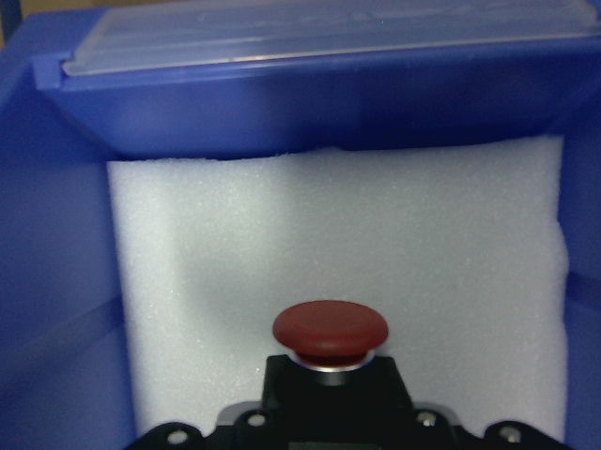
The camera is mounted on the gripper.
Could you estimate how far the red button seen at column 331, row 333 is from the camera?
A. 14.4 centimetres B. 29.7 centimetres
A.

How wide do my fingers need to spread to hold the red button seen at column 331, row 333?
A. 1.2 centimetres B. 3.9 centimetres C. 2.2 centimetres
B.

